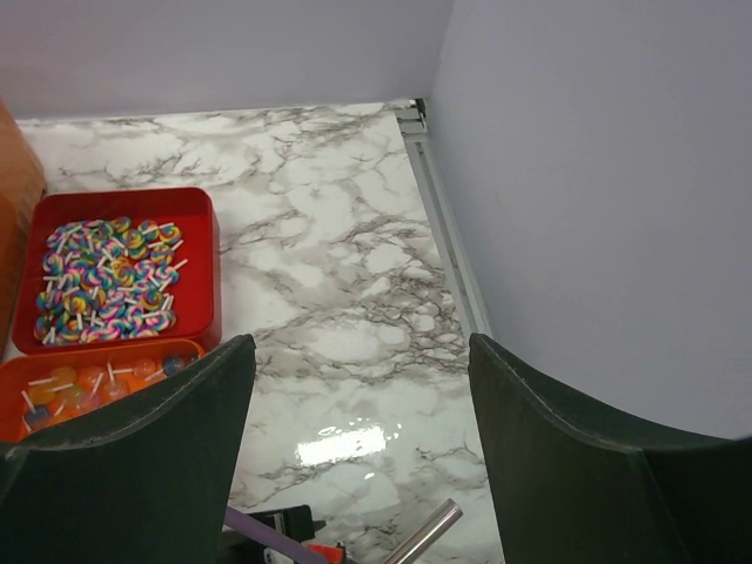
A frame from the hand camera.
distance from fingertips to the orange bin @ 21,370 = 44.6 cm
